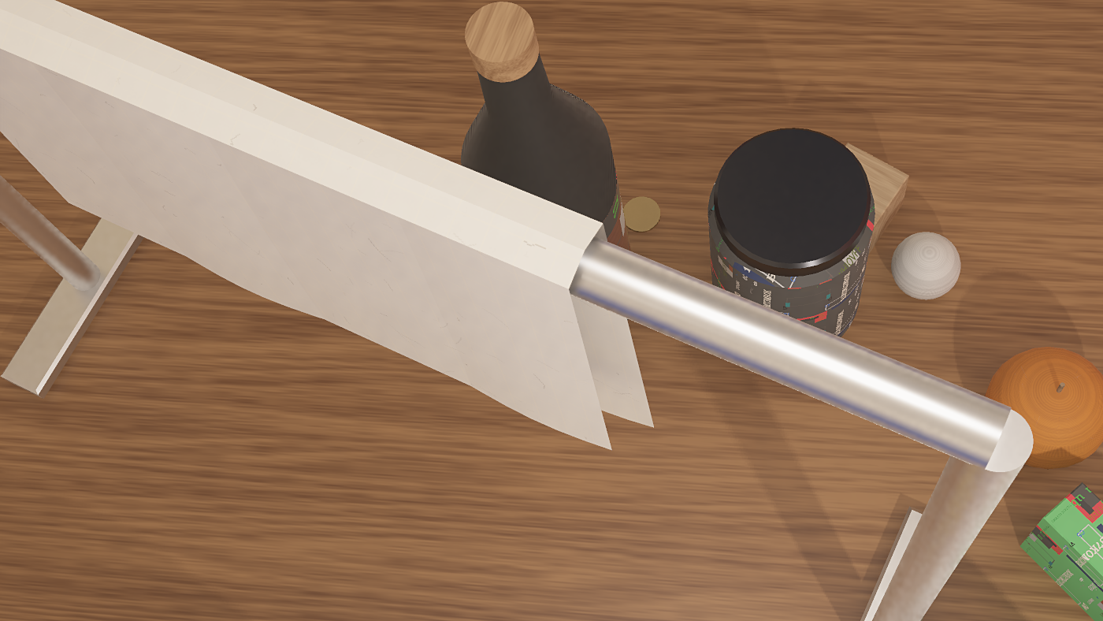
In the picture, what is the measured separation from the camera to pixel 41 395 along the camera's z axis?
0.922 metres

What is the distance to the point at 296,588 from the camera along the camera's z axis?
863 millimetres

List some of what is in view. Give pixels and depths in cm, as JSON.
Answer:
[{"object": "ball", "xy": [926, 265], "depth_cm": 84.6}, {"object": "jar", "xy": [793, 226], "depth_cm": 75.6}]

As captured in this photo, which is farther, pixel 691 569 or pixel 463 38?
pixel 463 38

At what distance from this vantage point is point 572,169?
708 mm

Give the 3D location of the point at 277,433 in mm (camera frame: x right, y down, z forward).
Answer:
(-168, 76, 900)

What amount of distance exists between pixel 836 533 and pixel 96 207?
1.452 feet

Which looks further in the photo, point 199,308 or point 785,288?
point 199,308

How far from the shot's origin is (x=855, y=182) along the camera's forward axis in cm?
76.1

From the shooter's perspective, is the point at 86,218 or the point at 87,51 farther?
the point at 86,218

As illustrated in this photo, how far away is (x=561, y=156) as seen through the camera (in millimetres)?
700

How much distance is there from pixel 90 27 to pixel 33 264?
506 mm

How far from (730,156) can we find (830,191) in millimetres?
56

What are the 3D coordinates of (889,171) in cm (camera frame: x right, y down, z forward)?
(20.0, -8.2, 86.6)

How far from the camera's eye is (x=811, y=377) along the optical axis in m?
0.426

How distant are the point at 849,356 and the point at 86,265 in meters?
0.626

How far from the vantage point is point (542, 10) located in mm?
985

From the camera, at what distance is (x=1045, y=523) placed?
2.484 feet
